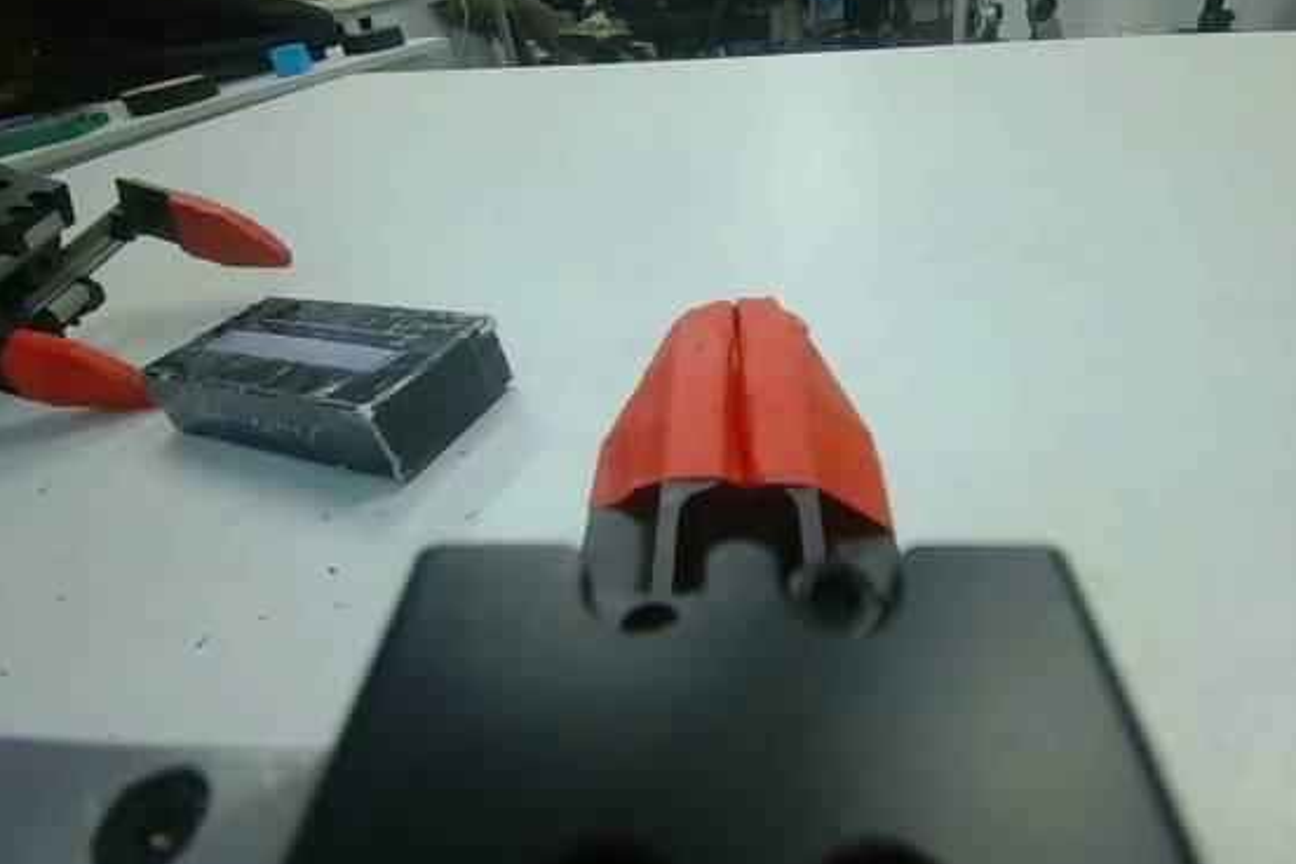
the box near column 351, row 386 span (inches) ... 4.8
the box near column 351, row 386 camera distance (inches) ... 8.1
